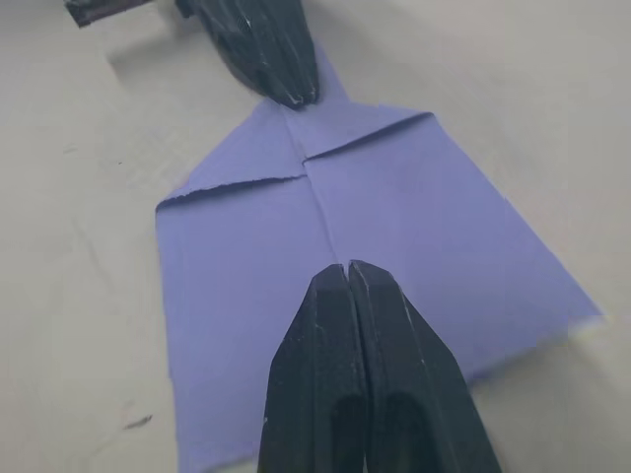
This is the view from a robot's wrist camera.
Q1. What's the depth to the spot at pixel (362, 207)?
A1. Close to 11.9 centimeters.

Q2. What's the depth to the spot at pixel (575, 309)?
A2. Close to 9.5 centimeters.

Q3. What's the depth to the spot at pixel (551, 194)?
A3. Close to 12.2 centimeters.

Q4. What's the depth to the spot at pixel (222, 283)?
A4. Close to 10.8 centimeters.

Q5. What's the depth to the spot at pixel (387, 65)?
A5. Close to 15.8 centimeters.

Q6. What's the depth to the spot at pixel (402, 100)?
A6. Close to 14.8 centimeters.

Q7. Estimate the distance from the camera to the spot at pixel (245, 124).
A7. Estimated at 14.6 centimeters.

